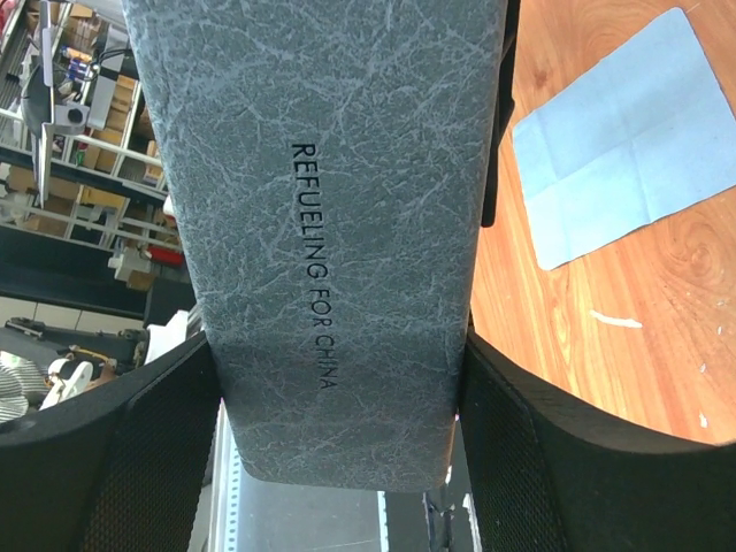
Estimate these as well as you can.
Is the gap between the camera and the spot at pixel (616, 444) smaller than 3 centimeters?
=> No.
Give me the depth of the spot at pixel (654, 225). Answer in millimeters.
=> 295 millimeters.
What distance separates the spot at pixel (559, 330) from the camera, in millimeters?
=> 332 millimeters.
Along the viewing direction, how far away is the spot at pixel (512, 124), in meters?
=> 0.414 meters.
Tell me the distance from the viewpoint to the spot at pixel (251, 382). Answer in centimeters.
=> 12.5 centimeters.
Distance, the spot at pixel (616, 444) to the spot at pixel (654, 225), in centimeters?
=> 27.3 centimeters.
